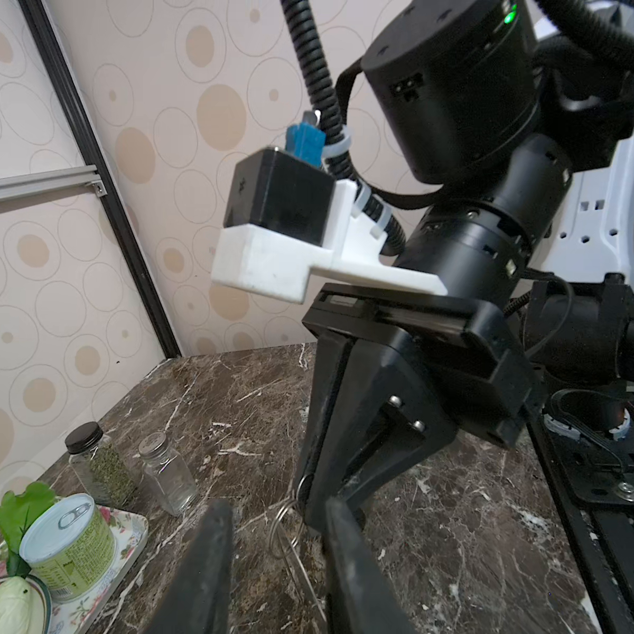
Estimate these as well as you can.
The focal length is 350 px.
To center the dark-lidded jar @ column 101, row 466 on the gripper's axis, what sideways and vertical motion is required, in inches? Go 8.4 inches left and 10.7 inches down.
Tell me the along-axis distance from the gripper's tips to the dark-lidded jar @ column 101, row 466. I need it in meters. I'd say 0.263 meters.
